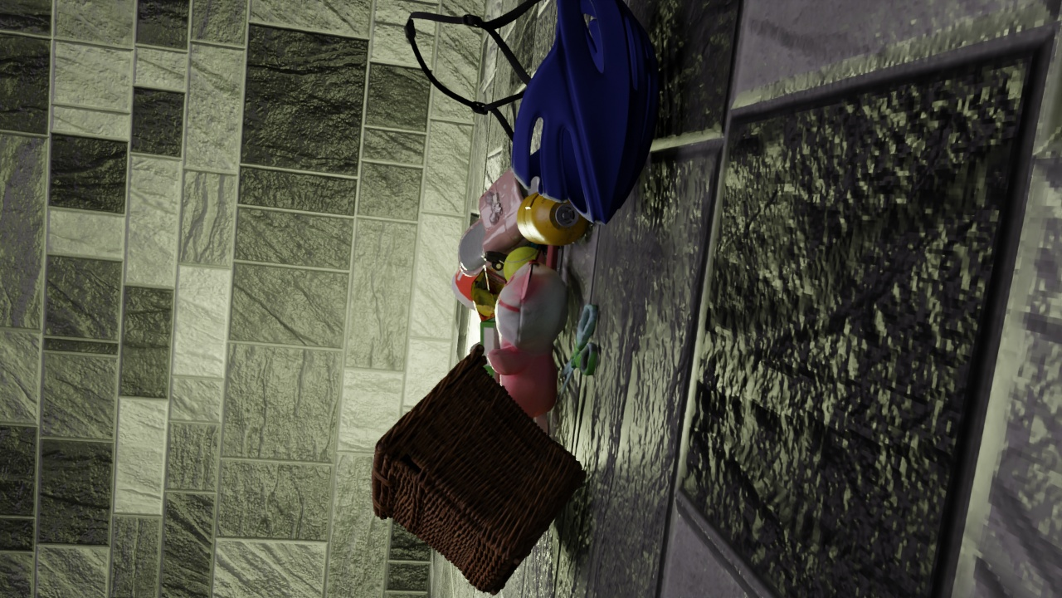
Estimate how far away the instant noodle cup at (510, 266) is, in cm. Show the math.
Opposite edges: (462, 304), (533, 244)
Physical size ≈ 16.4 cm
Apparent size = √((533 - 462)² + (304 - 244)²) = 93 px
Focal length ≈ 760 px
Depth = focal length · physical size / apparent size = 760 · 16.4 / 93 = 134.0 cm
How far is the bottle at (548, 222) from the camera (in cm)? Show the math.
Opposite edges: (516, 222), (589, 223)
Physical size ≈ 8.9 cm
Apparent size = √((589 - 516)² + (223 - 222)²) = 73 px
Depth = focal length · physical size / apparent size = 760 · 8.9 / 73 = 92.7 cm
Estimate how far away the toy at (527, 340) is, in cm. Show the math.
Opposite edges: (537, 261), (520, 406)
Physical size ≈ 18.2 cm
Apparent size = √((537 - 520)² + (406 - 261)²) = 146 px
Depth = focal length · physical size / apparent size = 760 · 18.2 / 146 = 94.7 cm
